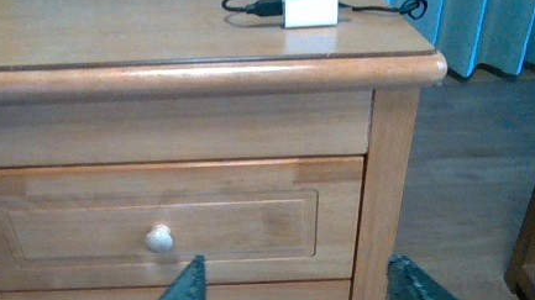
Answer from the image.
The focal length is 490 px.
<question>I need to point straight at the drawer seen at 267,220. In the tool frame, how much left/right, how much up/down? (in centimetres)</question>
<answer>0.7 centimetres to the right, then 20.8 centimetres down.</answer>
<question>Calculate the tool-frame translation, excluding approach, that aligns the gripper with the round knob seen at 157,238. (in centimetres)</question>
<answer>9.3 centimetres to the left, then 21.9 centimetres down.</answer>
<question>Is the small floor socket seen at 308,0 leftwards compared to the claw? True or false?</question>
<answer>False.</answer>
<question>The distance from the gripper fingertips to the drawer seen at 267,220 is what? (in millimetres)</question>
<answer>356 millimetres.</answer>
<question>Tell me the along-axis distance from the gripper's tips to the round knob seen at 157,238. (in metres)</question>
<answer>0.275 metres.</answer>
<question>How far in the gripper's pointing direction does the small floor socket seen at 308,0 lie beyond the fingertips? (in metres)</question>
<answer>0.356 metres.</answer>
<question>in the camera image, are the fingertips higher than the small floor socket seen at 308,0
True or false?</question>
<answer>False.</answer>
